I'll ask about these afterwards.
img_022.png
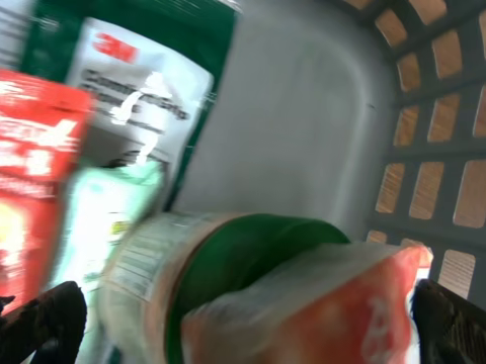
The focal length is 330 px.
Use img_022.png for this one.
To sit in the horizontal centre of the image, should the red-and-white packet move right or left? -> right
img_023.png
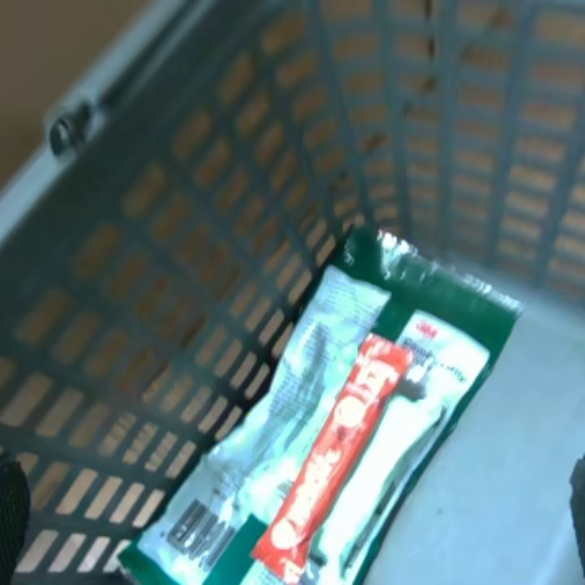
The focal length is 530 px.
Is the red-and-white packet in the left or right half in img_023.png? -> right
